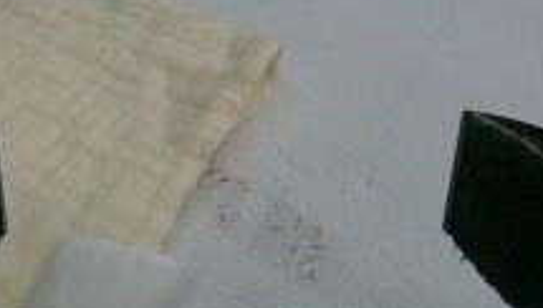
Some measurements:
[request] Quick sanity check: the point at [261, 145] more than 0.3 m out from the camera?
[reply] No
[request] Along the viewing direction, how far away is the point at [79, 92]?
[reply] 0.200 m
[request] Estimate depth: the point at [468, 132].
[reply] 0.099 m
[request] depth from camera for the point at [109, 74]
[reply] 0.204 m
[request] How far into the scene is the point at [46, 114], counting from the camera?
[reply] 0.193 m
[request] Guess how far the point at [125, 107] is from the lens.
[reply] 0.198 m
